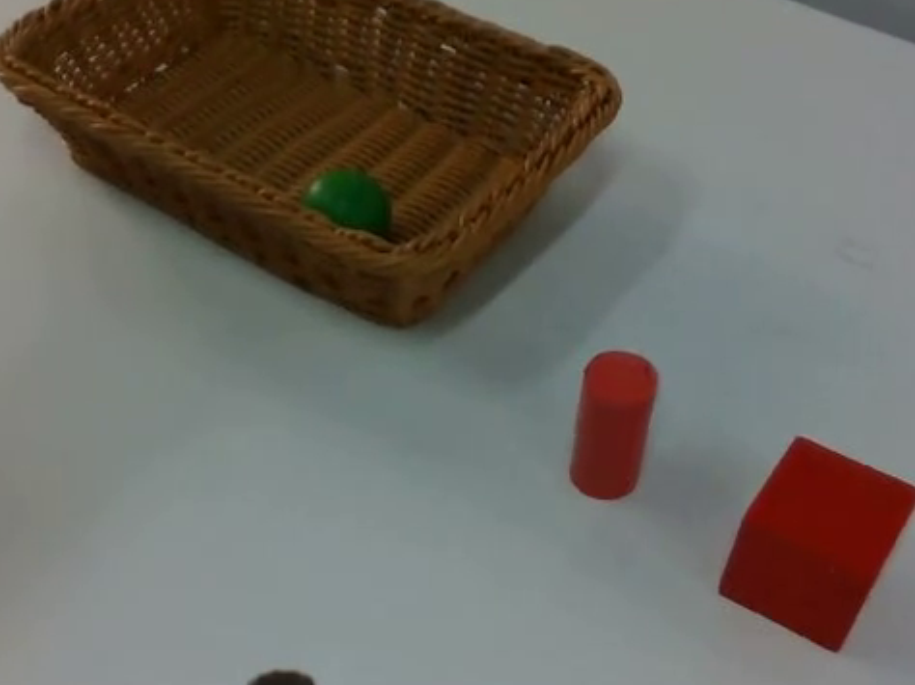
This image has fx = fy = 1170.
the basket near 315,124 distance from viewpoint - 0.657 m
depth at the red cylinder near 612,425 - 0.452 m
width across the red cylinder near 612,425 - 0.028 m
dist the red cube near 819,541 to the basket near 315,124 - 0.376 m
